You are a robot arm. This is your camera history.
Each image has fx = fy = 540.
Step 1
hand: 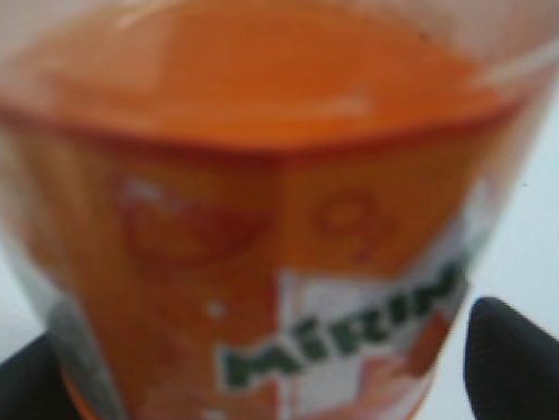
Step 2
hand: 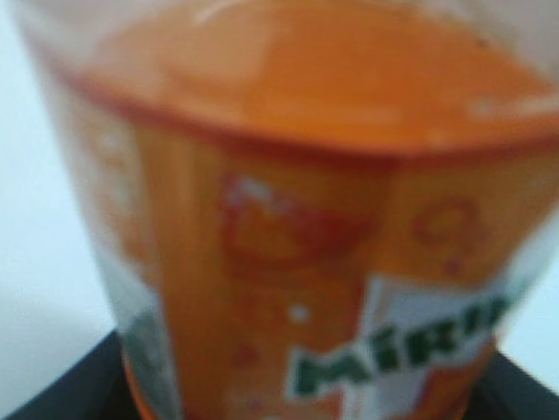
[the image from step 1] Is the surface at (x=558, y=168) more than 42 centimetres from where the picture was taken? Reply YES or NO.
NO
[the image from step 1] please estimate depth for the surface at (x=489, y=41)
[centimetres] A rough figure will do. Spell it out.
Thirty-four centimetres
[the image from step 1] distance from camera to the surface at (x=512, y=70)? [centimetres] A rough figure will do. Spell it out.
Thirty-two centimetres
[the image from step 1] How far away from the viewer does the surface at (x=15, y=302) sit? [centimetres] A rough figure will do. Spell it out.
Twenty centimetres
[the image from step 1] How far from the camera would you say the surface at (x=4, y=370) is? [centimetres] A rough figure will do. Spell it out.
Nine centimetres
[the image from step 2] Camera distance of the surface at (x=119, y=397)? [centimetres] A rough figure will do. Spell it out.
Nine centimetres
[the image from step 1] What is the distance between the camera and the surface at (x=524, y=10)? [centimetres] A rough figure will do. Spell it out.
Thirty-seven centimetres
